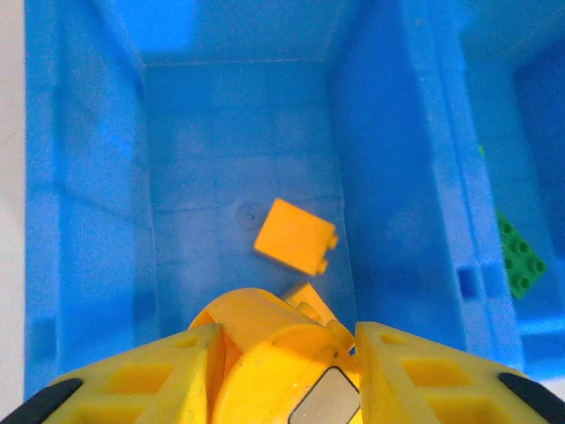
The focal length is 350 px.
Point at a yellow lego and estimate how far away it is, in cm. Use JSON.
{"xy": [295, 238], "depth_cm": 19.5}
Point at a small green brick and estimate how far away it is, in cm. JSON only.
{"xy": [524, 265], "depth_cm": 22.5}
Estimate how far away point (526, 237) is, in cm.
24.7
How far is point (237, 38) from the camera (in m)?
0.213
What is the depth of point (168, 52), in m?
0.220
